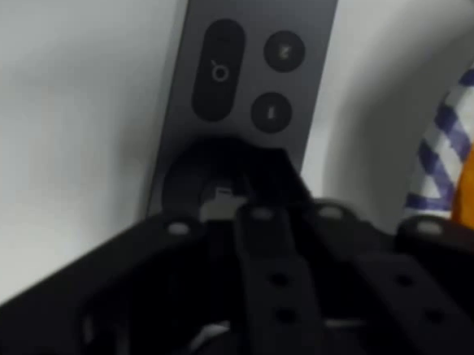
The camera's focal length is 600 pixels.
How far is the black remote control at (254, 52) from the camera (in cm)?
18.9
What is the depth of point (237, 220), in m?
0.125
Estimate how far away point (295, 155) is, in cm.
19.0
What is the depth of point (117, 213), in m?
0.197
